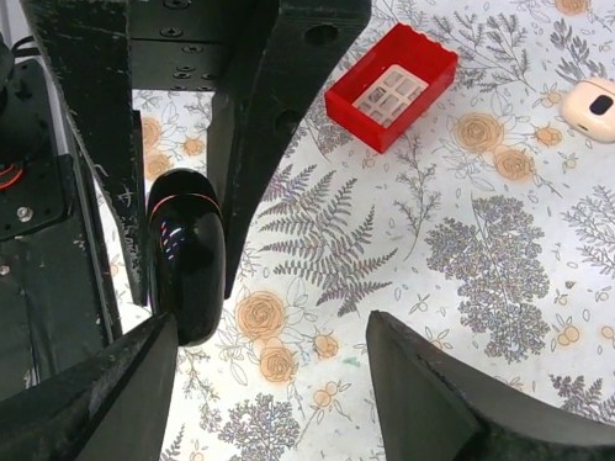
Q1. Please tell me the depth of point (x=370, y=227) as seen from the camera.
A. 17.3 inches B. 10.1 inches
A1. A. 17.3 inches

Q2. Please tell me the depth of point (x=408, y=144) as seen from the camera.
A. 31.4 inches B. 18.3 inches C. 10.7 inches
A2. B. 18.3 inches

Q3. Please tell me the depth of point (x=515, y=21) as seen from the camera.
A. 91.5 inches B. 42.6 inches C. 196.7 inches D. 19.8 inches
A3. D. 19.8 inches

Q4. Please tell me the depth of point (x=93, y=111) as seen from the camera.
A. 7.8 inches B. 5.3 inches C. 17.0 inches D. 11.5 inches
A4. B. 5.3 inches

Q5. Please tell me the depth of point (x=608, y=107) as seen from the camera.
A. 17.0 inches B. 5.8 inches C. 9.9 inches
A5. A. 17.0 inches

Q6. Please tell me the depth of point (x=21, y=457) as seen from the camera.
A. 2.3 inches B. 4.2 inches C. 7.8 inches
A6. A. 2.3 inches

